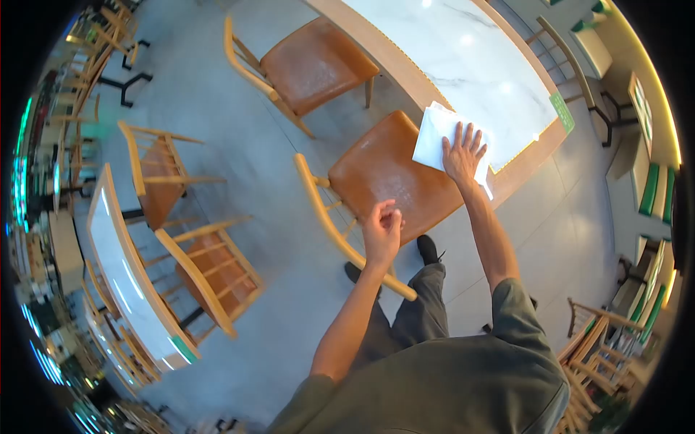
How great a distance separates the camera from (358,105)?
48.26 inches

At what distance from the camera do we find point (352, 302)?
371 millimetres

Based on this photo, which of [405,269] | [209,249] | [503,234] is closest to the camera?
[503,234]

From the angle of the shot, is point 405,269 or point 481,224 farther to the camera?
point 405,269

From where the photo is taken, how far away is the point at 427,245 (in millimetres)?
1250

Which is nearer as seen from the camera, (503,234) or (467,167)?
(503,234)

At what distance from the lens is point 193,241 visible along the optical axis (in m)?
0.900

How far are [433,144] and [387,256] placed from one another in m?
0.302

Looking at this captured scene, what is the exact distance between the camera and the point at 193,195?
132.1cm

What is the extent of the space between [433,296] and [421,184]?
1.349 feet

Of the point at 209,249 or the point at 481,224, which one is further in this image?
the point at 209,249

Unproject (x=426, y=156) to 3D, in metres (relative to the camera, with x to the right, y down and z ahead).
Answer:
(0.188, -0.151, 0.502)

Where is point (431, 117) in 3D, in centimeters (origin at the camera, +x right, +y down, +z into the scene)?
(20.5, -25.0, 48.3)

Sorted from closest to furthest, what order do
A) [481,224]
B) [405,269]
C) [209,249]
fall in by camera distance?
[481,224]
[209,249]
[405,269]

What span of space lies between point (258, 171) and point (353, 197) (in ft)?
2.463

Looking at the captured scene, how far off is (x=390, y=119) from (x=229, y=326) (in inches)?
38.65

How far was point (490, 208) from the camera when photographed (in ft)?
1.259

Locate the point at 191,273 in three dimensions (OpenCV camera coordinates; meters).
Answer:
(-0.529, 0.185, 0.596)

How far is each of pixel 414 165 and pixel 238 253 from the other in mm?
856

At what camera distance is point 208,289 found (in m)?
0.615

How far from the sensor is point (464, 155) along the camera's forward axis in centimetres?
46.5

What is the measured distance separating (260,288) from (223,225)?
0.353m

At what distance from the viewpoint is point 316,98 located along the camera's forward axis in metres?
0.774
